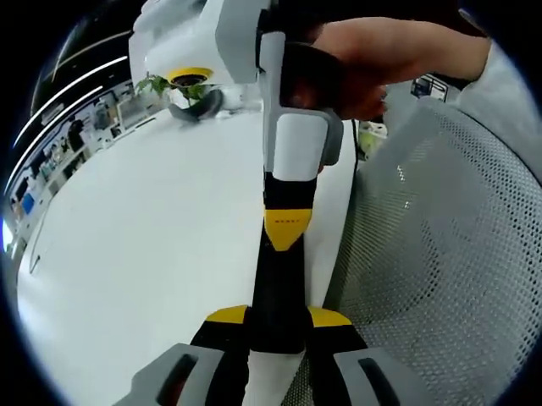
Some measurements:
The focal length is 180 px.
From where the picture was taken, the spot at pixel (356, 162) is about 26 centimeters away.
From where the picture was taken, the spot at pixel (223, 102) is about 46 centimeters away.
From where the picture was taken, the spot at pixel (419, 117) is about 13 centimeters away.
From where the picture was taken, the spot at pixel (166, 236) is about 17 centimeters away.
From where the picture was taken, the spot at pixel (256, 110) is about 46 centimeters away.
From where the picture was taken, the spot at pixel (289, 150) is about 6 centimeters away.
